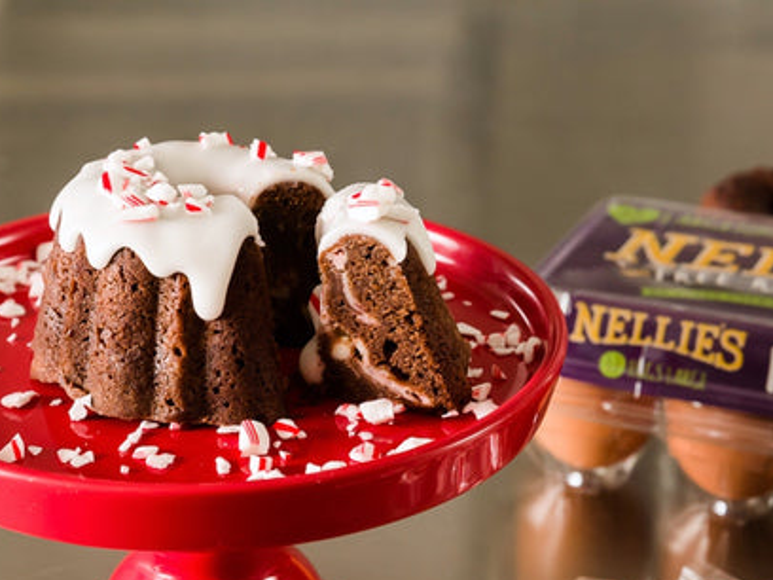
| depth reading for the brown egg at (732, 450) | 88 centimetres |
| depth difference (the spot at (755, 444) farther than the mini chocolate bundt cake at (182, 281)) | 17 centimetres |
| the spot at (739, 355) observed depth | 86 centimetres |
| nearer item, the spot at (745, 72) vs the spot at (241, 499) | The spot at (241, 499) |
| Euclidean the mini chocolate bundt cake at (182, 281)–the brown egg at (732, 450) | 25 centimetres |
